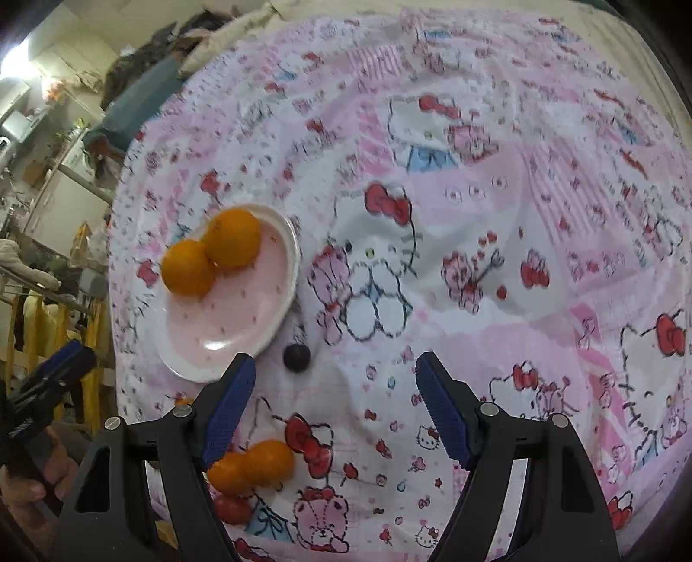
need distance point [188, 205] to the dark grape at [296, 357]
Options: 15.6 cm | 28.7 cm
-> 28.7 cm
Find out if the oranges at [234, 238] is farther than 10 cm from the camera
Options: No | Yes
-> Yes
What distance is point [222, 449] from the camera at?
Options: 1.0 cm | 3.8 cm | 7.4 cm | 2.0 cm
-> 7.4 cm
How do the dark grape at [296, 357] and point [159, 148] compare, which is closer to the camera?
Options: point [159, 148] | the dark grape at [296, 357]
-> the dark grape at [296, 357]
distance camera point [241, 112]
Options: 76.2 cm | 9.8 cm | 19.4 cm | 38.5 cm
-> 38.5 cm
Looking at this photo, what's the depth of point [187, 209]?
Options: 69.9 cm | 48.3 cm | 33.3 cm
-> 33.3 cm
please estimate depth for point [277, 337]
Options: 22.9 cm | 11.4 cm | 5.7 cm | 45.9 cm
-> 22.9 cm
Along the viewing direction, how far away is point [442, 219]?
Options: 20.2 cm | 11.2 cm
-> 20.2 cm
